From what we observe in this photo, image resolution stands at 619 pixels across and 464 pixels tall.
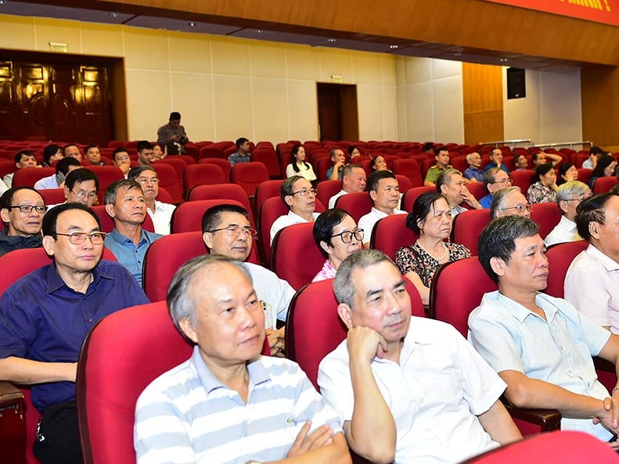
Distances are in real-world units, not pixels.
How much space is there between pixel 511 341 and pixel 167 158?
5.82 meters

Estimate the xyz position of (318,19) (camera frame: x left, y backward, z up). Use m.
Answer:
(-0.12, -8.64, 2.63)

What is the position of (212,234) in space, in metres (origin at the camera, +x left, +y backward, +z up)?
(0.39, -2.83, -0.01)

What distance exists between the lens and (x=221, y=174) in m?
6.41

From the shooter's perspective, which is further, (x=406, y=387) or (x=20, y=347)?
(x=20, y=347)

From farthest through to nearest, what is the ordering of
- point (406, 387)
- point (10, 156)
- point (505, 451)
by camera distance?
1. point (10, 156)
2. point (406, 387)
3. point (505, 451)

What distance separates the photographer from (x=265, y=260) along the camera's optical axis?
14.5ft

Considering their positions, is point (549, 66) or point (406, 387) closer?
point (406, 387)

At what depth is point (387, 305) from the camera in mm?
1694

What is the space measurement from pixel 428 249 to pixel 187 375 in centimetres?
194

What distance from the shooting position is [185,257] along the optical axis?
284 cm

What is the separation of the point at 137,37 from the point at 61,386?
11.2 metres

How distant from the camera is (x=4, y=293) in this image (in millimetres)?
2125

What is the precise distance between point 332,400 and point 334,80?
1382 centimetres

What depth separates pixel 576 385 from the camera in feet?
6.70

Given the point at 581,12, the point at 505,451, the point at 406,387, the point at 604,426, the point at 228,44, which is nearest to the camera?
the point at 505,451

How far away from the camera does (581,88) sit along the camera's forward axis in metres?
13.1

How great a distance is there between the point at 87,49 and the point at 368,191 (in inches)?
348

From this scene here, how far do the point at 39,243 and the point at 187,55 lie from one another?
10396 mm

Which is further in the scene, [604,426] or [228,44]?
[228,44]

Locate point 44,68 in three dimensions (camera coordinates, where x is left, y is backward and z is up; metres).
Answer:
(4.36, -11.97, 2.71)

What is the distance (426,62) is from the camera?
1584 cm

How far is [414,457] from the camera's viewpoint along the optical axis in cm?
167
